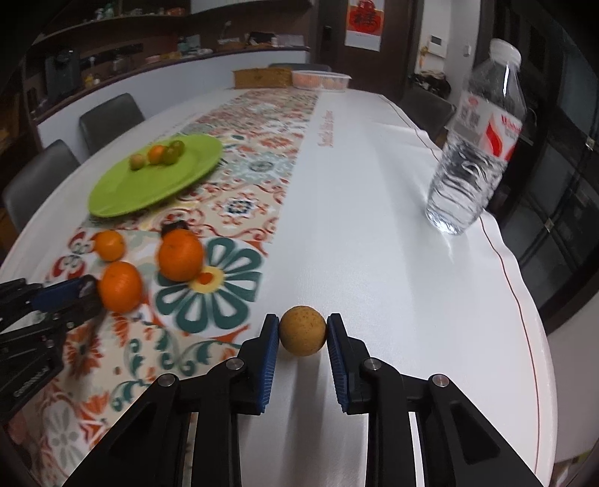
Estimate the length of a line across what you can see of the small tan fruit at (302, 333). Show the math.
True size ≈ 2.6 cm
Opposite edges: (302, 305), (302, 356)
Size in the image = 356 - 305 = 51 px
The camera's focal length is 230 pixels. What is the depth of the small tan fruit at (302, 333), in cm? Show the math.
Depth = focal length · true size / size in the image = 230 · 2.6 / 51 = 11.7 cm
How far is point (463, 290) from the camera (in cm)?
17.3
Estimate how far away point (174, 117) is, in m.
0.515
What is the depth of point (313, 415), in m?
0.112
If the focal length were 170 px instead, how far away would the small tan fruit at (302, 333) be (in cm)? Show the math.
Depth = focal length · true size / size in the image = 170 · 2.6 / 51 = 8.7 cm
